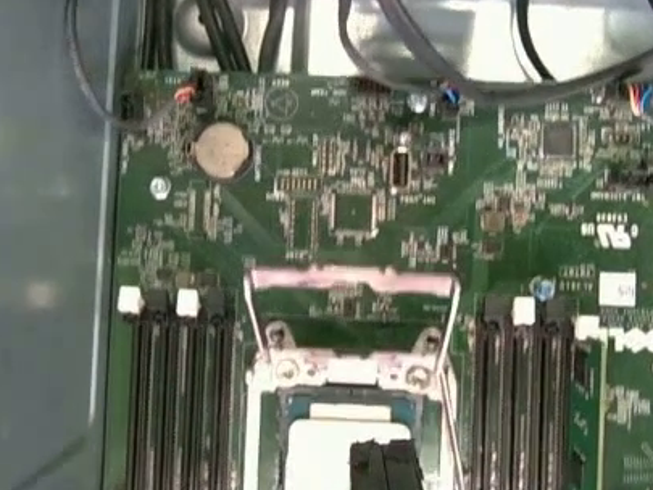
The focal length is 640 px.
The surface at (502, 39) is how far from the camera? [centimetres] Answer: 24.2 cm
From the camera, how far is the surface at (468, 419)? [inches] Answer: 9.1 in
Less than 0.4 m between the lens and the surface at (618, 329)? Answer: yes
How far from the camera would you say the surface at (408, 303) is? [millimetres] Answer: 233 mm
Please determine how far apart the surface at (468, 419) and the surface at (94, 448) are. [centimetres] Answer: 13.5 cm
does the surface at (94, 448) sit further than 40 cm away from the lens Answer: no
